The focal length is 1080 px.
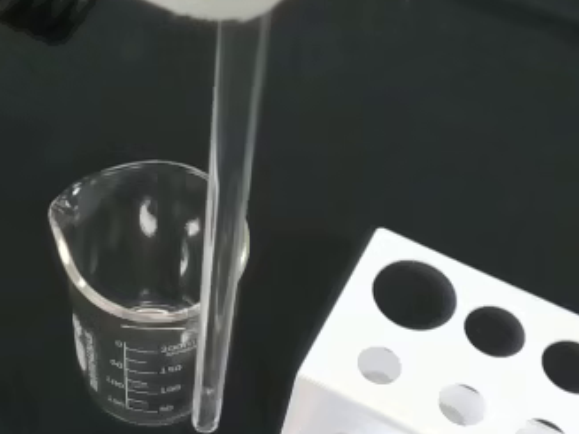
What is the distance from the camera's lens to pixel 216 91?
534 mm

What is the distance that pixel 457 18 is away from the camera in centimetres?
58.8

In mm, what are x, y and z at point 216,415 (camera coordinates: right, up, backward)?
(-30, -82, -442)

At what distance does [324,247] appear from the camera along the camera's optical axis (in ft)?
1.63

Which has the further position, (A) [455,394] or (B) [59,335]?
(B) [59,335]

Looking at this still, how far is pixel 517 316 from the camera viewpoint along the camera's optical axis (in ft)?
1.27

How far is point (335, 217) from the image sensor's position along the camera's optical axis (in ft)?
1.67

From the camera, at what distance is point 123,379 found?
0.40 meters

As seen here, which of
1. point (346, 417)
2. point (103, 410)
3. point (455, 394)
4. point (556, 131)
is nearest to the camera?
point (455, 394)

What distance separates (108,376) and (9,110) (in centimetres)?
17.9

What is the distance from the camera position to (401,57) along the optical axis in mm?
569

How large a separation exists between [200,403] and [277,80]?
191 mm

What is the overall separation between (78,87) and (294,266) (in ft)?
0.48

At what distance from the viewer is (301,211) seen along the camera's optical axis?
50.8 cm

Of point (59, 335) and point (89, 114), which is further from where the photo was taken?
point (89, 114)

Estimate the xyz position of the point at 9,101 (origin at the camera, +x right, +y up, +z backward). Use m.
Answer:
(-0.138, 0.057, -0.530)

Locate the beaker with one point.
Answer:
(140, 294)

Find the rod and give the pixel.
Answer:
(231,215)

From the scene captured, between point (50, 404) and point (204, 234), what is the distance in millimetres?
100
